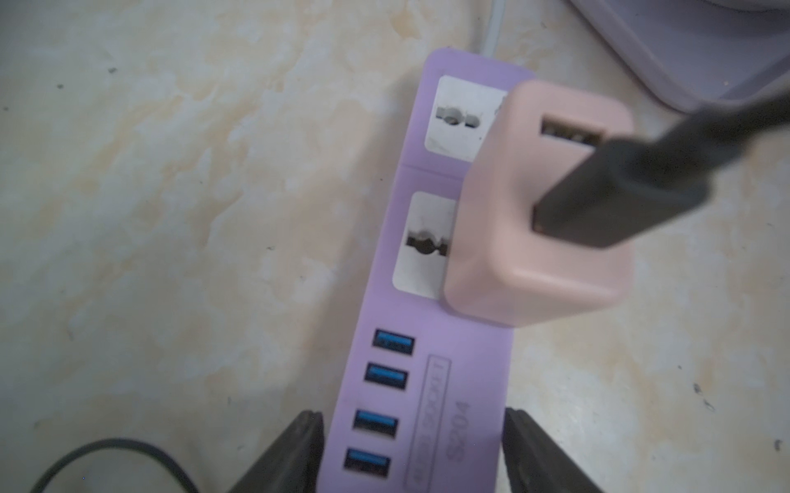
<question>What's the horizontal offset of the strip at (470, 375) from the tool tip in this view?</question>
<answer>right: 2.0 centimeters</answer>
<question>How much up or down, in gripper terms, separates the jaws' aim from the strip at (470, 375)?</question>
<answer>up: 2.2 centimeters</answer>
